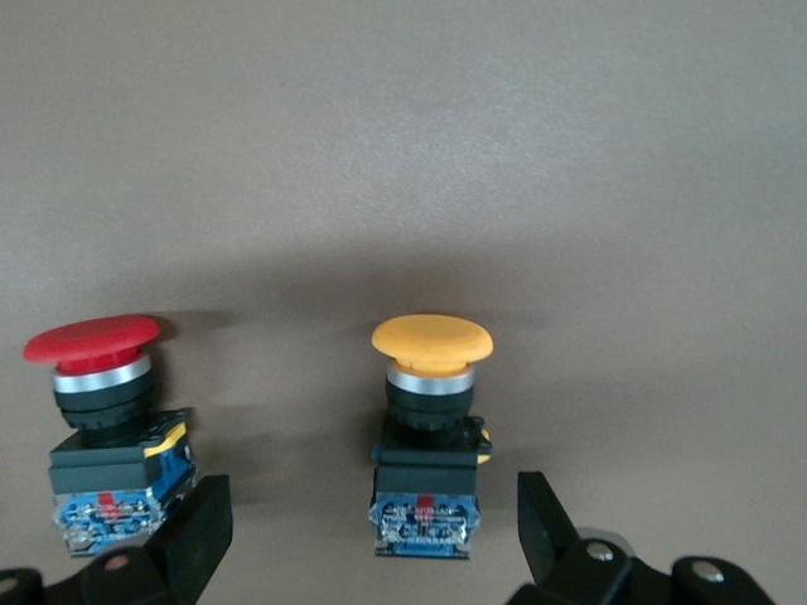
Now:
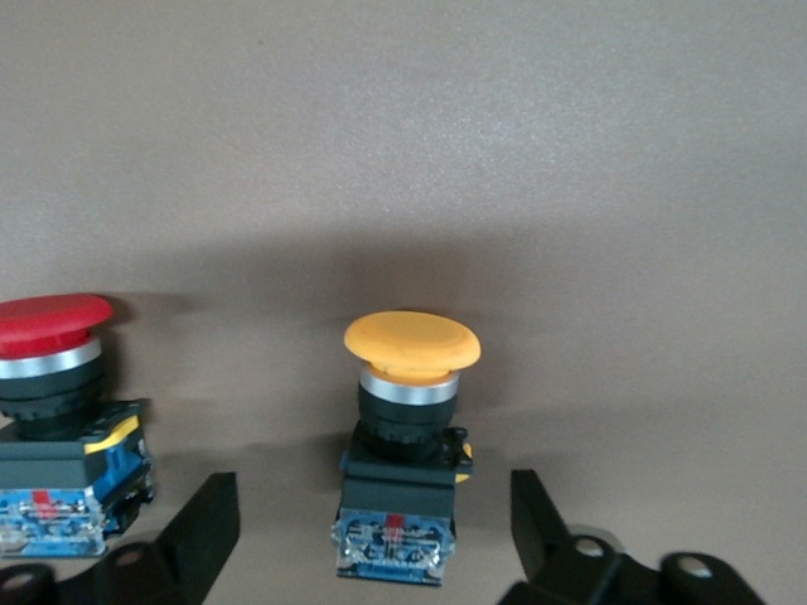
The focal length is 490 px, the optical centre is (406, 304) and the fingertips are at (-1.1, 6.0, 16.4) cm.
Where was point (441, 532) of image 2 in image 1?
[467, 509]
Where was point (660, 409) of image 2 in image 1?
[654, 389]
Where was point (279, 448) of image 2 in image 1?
[315, 442]
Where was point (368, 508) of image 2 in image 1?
[400, 491]
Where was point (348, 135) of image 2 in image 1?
[364, 161]
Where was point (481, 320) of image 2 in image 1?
[490, 318]
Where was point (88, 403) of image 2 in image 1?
[143, 413]
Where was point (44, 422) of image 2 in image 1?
[106, 431]
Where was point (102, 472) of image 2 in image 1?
[158, 474]
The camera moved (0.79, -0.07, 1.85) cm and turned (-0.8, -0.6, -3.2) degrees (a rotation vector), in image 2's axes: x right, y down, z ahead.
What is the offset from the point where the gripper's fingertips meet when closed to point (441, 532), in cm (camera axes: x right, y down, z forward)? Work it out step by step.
Same point in image 1: (467, 509)
Lens distortion: small
With the camera's turn undone = (467, 509) rotated by (0.8, 0.6, 3.2) degrees = (461, 504)
Shift in y = 504 − 532 = -28 px
Pixels from centre = 504 − 304 = 200 px
Depth = (focal length × move down − pixels from centre × move ahead) / shift = (490 × (-0.07) − 200 × 1.85) / (-28) = (-34.3 − 370) / (-28) = -404.3 / (-28) = 14.4 cm
Right of the camera = (x − centre x) × depth / focal length = (441 − 406) × 14.4 / 490 = 1.0 cm
Down from the camera = (y − centre y) × depth / focal length = (532 − 304) × 14.4 / 490 = 6.7 cm
Offset = (right, down, depth) − fingertips = (1.0, 6.7, 14.4) − (-1.1, 6.0, 16.4) = (2.1, 0.7, -2.0) cm
Would the fingertips close on that exact spot? maybe
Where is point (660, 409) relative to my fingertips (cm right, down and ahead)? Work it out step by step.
Same point in image 1: (654, 389)
Lens distortion: small
With the camera's turn undone = (654, 389) rotated by (0.8, 0.6, 3.2) degrees = (655, 396)
Shift in y = 396 − 409 = -13 px
Pixels from centre = 396 − 304 = 92 px
Depth = (focal length × move down − pixels from centre × move ahead) / shift = (490 × (-0.07) − 92 × 1.85) / (-13) = (-34.3 − 170.2) / (-13) = -204.5 / (-13) = 15.7 cm
Right of the camera = (x − centre x) × depth / focal length = (660 − 406) × 15.7 / 490 = 8.1 cm
Down from the camera = (y − centre y) × depth / focal length = (409 − 304) × 15.7 / 490 = 3.4 cm
Offset = (right, down, depth) − fingertips = (8.1, 3.4, 15.7) − (-1.1, 6.0, 16.4) = (9.2, -2.6, -0.7) cm
Would the fingertips close on that exact spot? no
